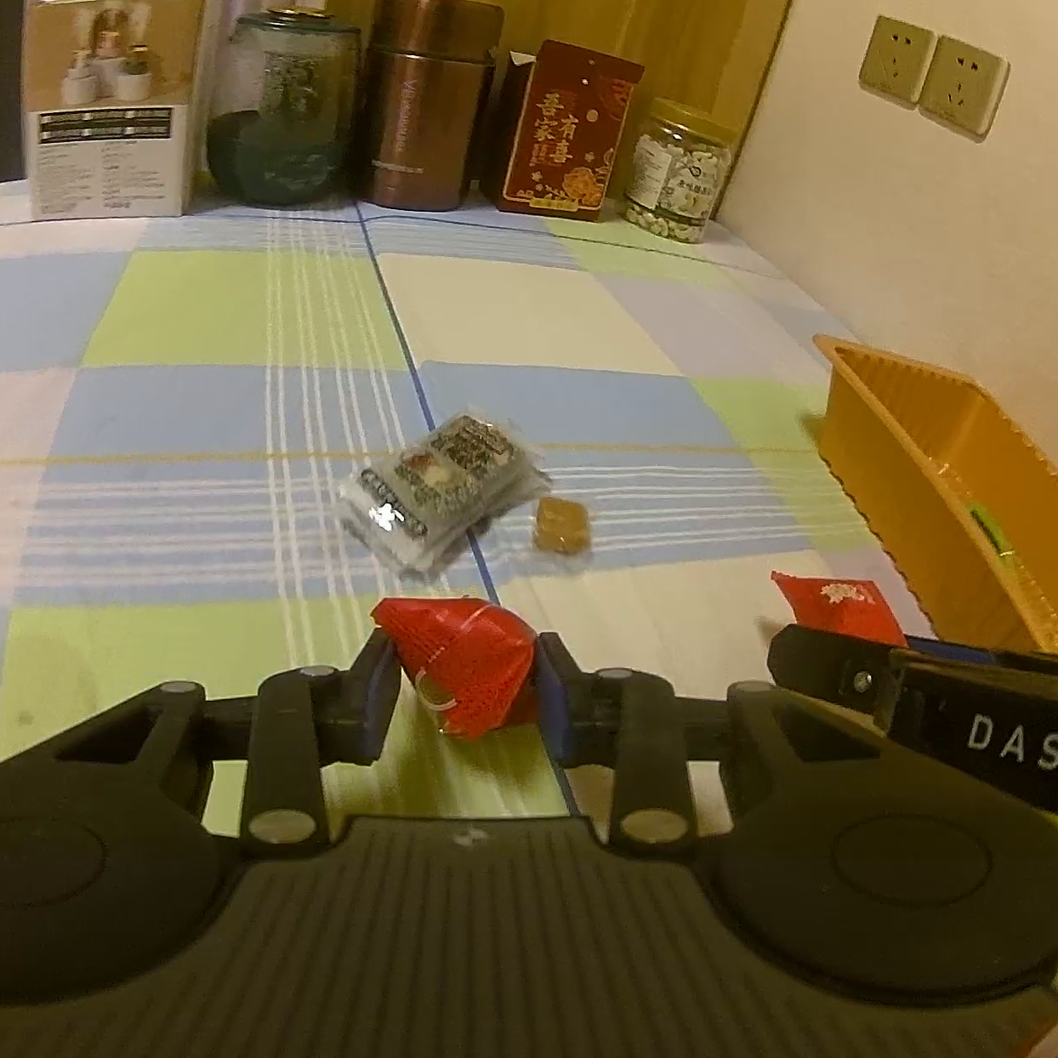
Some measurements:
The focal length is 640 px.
**Question:** Ranking the brown canister at 431,46 and the orange tray at 884,446 by distance from the camera, which comes out farther? Answer in a sentence.
**Answer:** Comparing the orange tray at 884,446 and the brown canister at 431,46, the more distant object is the brown canister.

